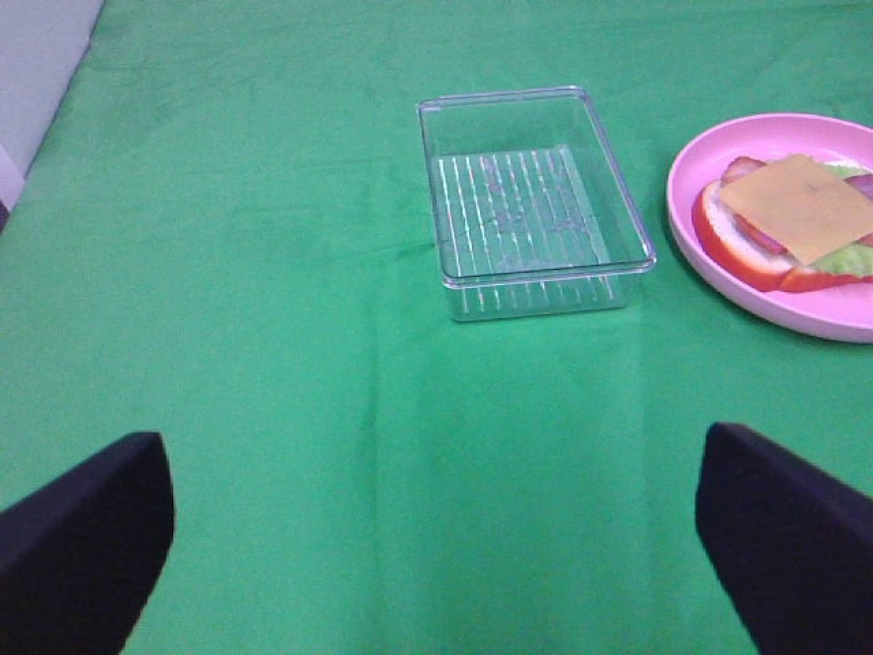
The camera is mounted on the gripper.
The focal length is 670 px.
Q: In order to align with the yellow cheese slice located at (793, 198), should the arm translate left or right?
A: Right.
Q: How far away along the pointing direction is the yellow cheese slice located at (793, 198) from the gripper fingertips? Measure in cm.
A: 36.0 centimetres.
